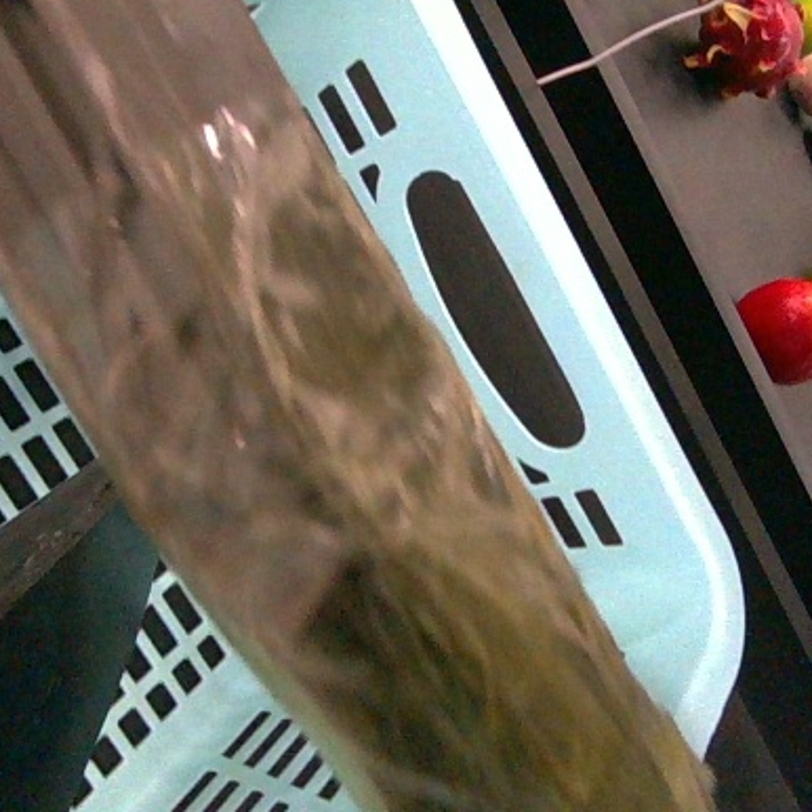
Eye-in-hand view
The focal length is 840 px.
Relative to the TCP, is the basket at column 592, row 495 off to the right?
Yes

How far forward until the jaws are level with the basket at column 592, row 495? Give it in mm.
160 mm

